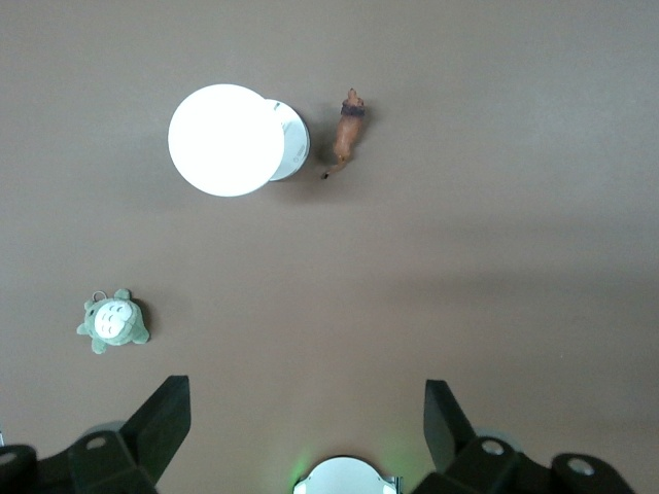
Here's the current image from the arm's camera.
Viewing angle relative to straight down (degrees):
11
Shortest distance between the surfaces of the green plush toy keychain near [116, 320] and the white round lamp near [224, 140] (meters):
0.30
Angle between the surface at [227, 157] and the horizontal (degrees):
13
